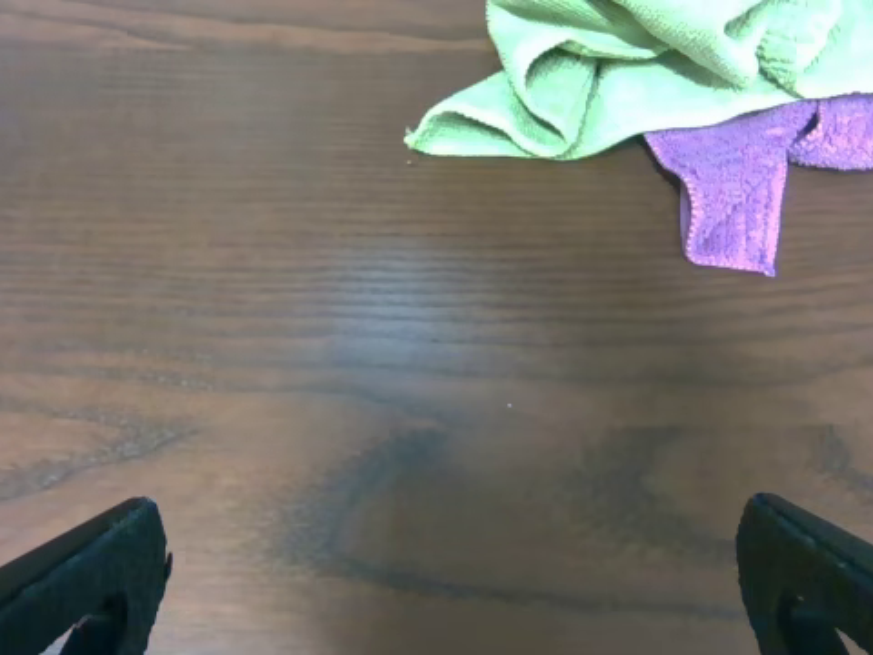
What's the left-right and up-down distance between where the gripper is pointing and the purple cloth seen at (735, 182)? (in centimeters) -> right: 11.1 centimeters / up: 2.7 centimeters
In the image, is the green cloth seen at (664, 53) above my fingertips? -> yes
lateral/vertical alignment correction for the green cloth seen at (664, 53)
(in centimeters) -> right: 9.2 centimeters / up: 7.3 centimeters
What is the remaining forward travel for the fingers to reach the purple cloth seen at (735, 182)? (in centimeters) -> 15.6 centimeters
